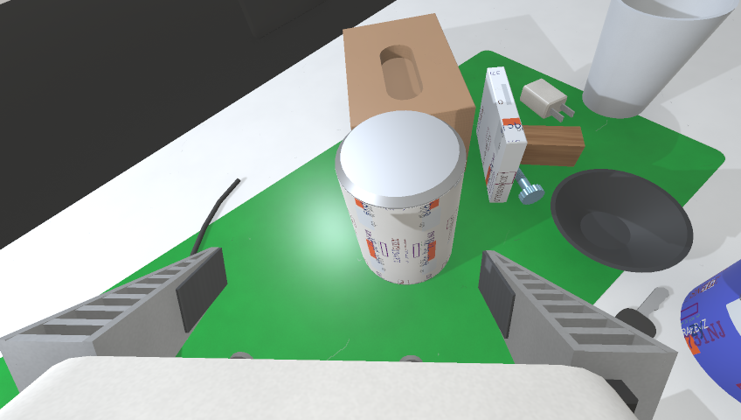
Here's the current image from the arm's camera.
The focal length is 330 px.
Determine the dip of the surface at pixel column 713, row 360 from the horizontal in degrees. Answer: 88°.
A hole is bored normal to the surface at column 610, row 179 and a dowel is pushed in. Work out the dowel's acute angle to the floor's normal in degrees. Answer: 42°.
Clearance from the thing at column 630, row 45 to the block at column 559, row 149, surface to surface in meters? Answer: 0.054 m.
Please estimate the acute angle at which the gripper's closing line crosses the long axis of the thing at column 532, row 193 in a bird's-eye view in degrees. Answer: 76°.
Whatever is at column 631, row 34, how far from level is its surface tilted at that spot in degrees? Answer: 83°.
